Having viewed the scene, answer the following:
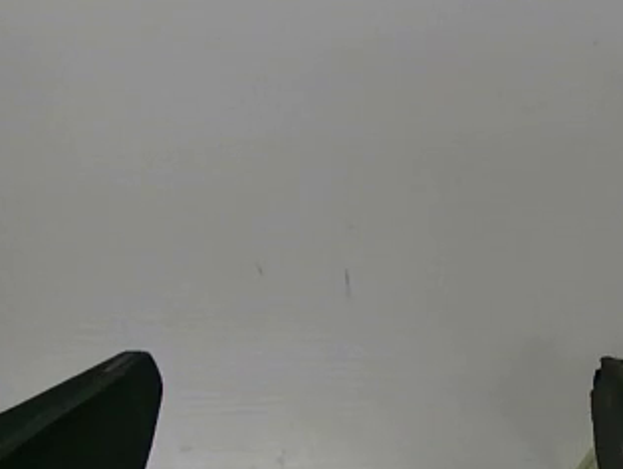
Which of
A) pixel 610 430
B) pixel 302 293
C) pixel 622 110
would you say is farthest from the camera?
pixel 622 110

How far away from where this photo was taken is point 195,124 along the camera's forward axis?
0.443 metres

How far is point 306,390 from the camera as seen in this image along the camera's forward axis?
383 millimetres

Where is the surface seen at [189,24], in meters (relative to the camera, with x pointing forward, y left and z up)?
(0.467, 0.069, 0.120)

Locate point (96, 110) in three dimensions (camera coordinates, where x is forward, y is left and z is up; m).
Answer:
(0.450, 0.117, 0.068)

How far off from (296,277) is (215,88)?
0.121m

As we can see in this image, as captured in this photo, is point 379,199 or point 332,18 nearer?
point 379,199

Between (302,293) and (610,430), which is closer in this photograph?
(610,430)

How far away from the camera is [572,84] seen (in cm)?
43.8

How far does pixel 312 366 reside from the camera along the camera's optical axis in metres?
0.387

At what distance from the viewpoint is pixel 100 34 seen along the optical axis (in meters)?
0.468

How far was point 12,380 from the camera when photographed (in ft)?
1.297

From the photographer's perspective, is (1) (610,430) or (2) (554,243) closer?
(1) (610,430)

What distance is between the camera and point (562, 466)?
36.0 centimetres

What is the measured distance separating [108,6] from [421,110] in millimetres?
193

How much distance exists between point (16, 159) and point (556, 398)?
0.311 m

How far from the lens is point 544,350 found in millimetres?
382

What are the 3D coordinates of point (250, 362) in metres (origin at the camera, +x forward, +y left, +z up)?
(0.390, 0.029, -0.064)

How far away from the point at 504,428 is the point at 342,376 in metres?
0.084

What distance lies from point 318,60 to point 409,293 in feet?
0.483

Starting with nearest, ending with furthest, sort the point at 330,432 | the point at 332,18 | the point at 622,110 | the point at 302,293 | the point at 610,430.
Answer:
the point at 610,430, the point at 330,432, the point at 302,293, the point at 622,110, the point at 332,18

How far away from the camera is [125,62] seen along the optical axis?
0.460m

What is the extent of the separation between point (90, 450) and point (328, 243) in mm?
296
